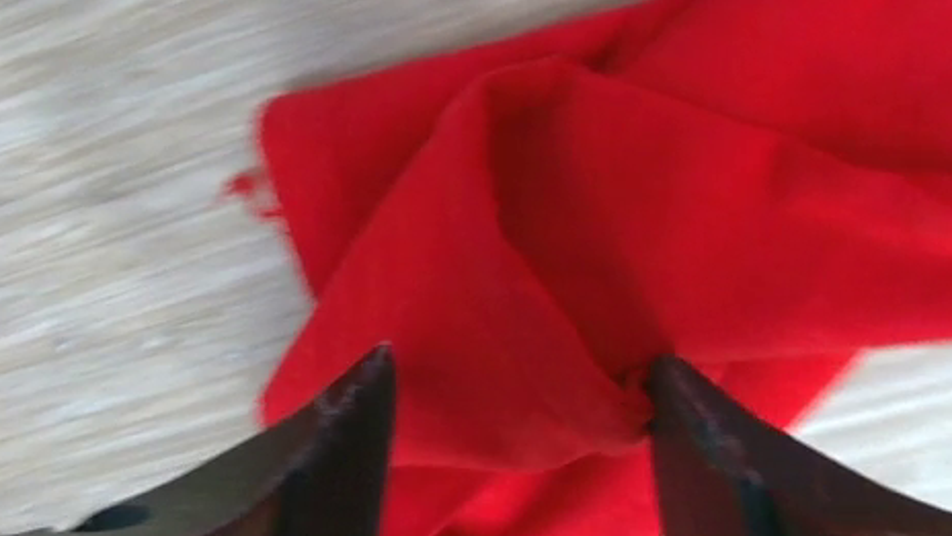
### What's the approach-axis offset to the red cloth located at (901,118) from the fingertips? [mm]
Estimated 43 millimetres.

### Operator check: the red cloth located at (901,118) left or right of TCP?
Right for the red cloth located at (901,118).

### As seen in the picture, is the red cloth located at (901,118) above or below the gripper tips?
In the picture, the red cloth located at (901,118) is above the gripper tips.

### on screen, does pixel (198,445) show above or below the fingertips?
In the picture, pixel (198,445) is below the fingertips.

